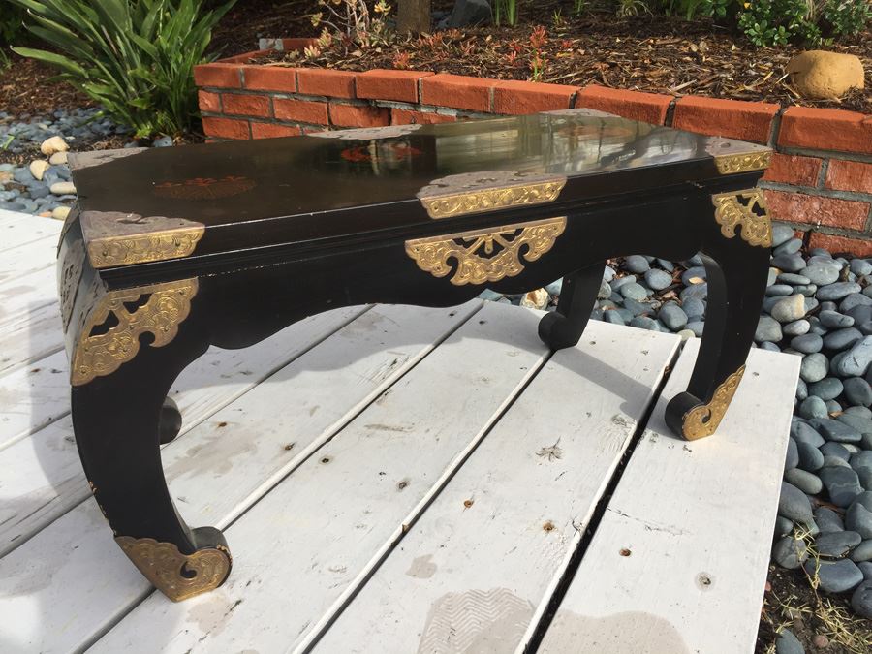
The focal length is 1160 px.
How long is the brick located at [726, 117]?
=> 0.18m.
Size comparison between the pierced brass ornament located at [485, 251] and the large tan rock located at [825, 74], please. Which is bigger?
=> The pierced brass ornament.
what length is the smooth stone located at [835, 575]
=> 0.07m.
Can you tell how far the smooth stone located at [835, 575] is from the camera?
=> 1.49m.
